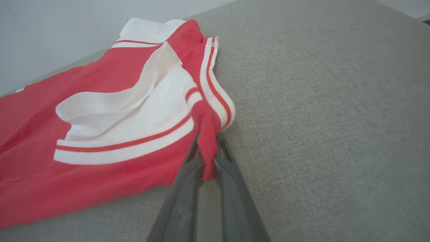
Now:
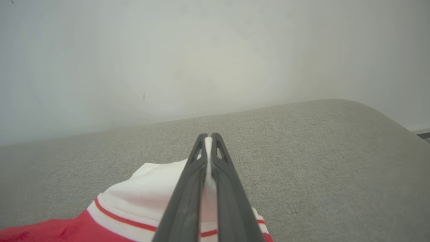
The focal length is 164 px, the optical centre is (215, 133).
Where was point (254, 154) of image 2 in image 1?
[210, 21]
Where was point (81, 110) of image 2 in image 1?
[72, 43]
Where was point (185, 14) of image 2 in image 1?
out of view
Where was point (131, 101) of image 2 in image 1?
[112, 24]
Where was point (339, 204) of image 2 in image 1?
[263, 29]
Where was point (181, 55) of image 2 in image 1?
out of view
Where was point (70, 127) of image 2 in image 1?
[67, 63]
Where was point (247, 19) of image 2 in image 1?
out of view
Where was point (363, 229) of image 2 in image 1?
[276, 36]
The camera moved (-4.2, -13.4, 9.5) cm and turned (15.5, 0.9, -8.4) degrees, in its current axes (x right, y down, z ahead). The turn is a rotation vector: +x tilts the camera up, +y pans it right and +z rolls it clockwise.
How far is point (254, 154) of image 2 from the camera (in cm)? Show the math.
In image 1: (210, 21)
Lens distortion: small
With the camera's turn undone = (210, 21) rotated by (-15.5, -0.9, 8.4) degrees = (220, 77)
Shift in y = 77 - 154 = -77 px
Pixels from centre = 77 - 133 = -56 px
Depth = (focal length * move down - pixels from centre * move ahead) / shift = (164 * (-13.4) - (-56) * 9.5) / (-77) = (-2197.6 - (-532)) / (-77) = -1665.6 / (-77) = 21.6 cm
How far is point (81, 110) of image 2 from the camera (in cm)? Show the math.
In image 1: (72, 43)
Lens distortion: too large to triangulate
Estimated depth: about 43.2 cm
